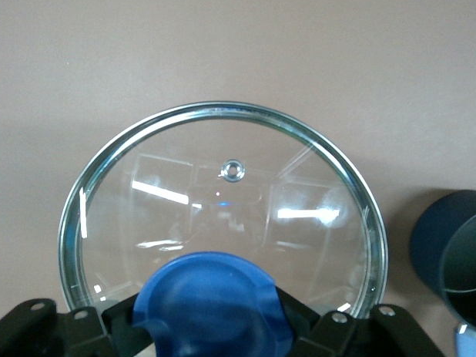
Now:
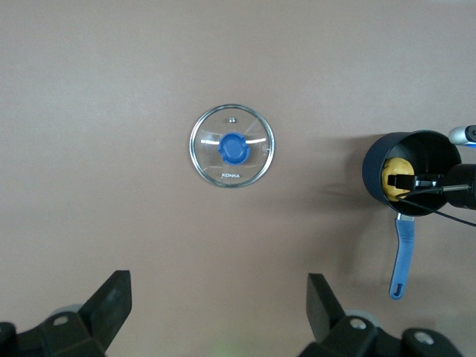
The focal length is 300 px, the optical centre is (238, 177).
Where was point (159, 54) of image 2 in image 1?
[133, 26]
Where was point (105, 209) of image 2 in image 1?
[35, 229]
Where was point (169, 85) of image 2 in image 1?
[142, 72]
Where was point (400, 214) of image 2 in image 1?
[464, 327]
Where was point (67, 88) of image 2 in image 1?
[4, 57]
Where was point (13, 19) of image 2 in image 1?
out of view
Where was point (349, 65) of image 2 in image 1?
[415, 78]
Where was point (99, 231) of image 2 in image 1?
[24, 257]
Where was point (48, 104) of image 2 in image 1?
out of view
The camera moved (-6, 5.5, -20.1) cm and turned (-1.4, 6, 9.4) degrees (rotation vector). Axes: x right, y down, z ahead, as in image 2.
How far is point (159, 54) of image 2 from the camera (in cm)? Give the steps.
Match in image 1: (133, 26)
Lens distortion: small
With the camera's turn undone = (133, 26) rotated by (1.4, -6, -9.4) degrees = (69, 32)
Parallax in x = 69 - 159 = -90 px
Pixels from centre = 69 - 238 = -169 px
Depth = (focal length * move right - pixels from centre * move ahead) / parallax = (300 * (-6) - (-169) * (-20.1)) / (-90) = (-1800 - 3396.9) / (-90) = -5196.9 / (-90) = 57.7 cm
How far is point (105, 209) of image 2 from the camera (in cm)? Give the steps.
Match in image 1: (35, 229)
Lens distortion: small
With the camera's turn undone = (35, 229) rotated by (1.4, -6, -9.4) degrees = (-1, 263)
Parallax in x = -1 - 105 = -106 px
Pixels from centre = -1 - 238 = -239 px
Depth = (focal length * move right - pixels from centre * move ahead) / parallax = (300 * (-6) - (-239) * (-20.1)) / (-106) = (-1800 - 4803.9) / (-106) = -6603.9 / (-106) = 62.3 cm
